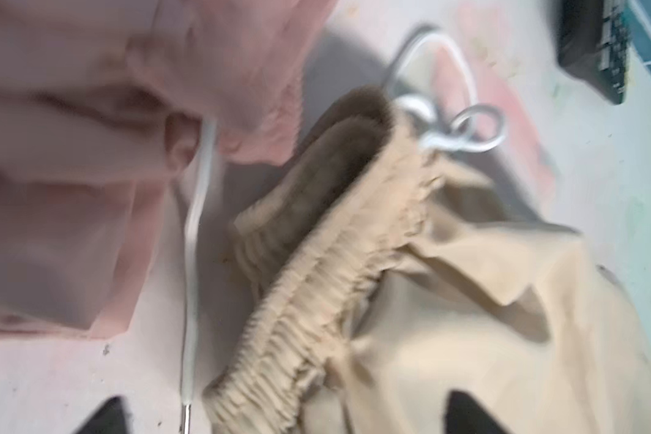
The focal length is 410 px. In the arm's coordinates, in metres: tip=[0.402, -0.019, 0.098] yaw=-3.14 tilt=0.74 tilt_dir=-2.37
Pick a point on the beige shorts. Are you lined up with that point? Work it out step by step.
Beige shorts: pixel (446, 346)
Going straight down, the gripper lands at: (159, 306)
Error right in the image ~ 0.094 m
Error up in the image ~ -0.013 m
Image right, in the arm's axes = (cos(yaw), sin(yaw)) = (cos(-3.14), sin(-3.14)) = (-1.000, -0.002)
Image up, in the arm's axes = (-sin(yaw), cos(yaw)) = (0.002, -1.000)
Move = error right * image right + error up * image up = 0.094 * (-1.000, -0.002) + (-0.013) * (0.002, -1.000) = (-0.094, 0.013) m
New position = tip + move = (0.402, -0.019) + (-0.094, 0.013) = (0.308, -0.006) m
Length of the move = sqrt((-0.094)**2 + 0.013**2) = 0.095 m
Lined up (within 0.02 m)? 0.095 >= 0.02, so no
